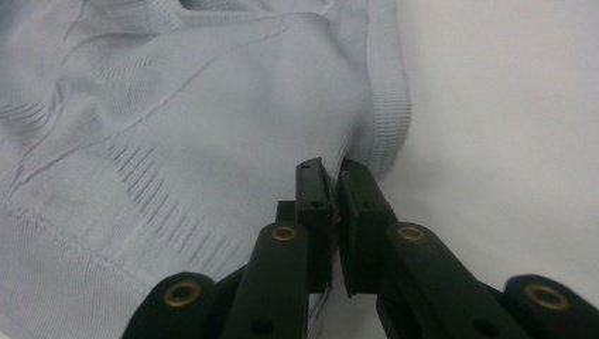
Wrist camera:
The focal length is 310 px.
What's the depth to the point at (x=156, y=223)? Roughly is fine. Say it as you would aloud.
One hundred fifty-three millimetres
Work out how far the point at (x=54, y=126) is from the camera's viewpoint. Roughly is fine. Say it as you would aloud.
One hundred eighty-nine millimetres
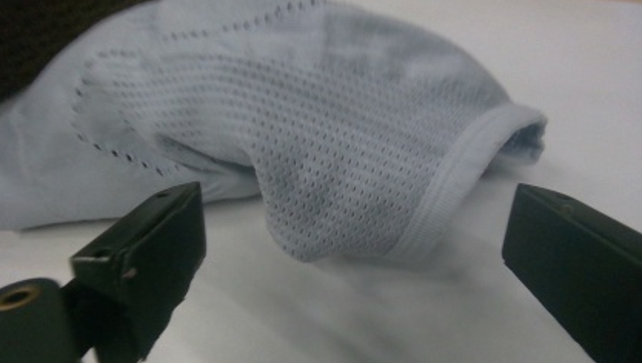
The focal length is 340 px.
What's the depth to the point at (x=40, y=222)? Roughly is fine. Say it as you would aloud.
One hundred eighty-one millimetres
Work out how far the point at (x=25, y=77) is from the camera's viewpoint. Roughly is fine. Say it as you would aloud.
Two hundred ninety-seven millimetres
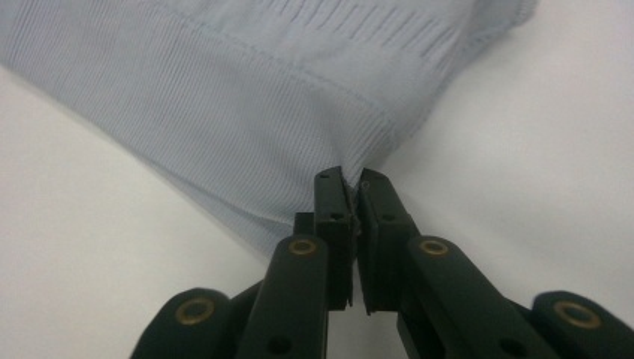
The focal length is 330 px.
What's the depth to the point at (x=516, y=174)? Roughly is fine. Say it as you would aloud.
One hundred twenty-eight millimetres
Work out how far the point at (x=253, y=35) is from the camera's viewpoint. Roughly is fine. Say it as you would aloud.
One hundred twenty-five millimetres
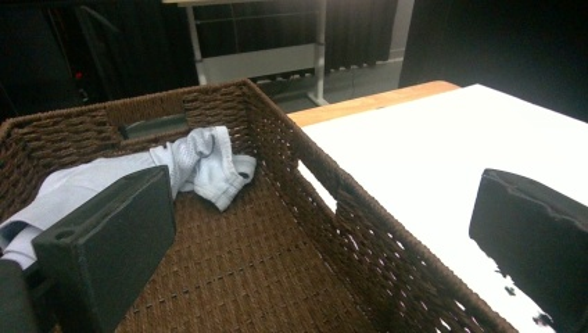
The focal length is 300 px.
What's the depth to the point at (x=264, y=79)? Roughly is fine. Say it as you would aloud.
Two thousand three hundred seventy-four millimetres
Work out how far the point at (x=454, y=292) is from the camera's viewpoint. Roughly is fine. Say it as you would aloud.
One hundred fifty-one millimetres
